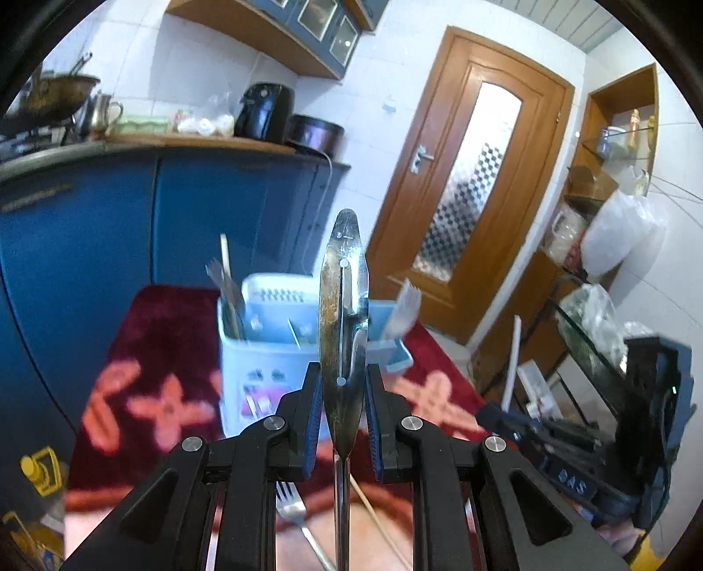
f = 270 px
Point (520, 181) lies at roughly 120 cm from the camera.
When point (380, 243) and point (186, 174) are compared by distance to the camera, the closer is point (186, 174).
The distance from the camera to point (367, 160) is 143 cm.
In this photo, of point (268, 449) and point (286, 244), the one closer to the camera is point (268, 449).
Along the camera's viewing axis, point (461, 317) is 164 cm out.
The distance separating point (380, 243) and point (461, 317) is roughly 70 cm.
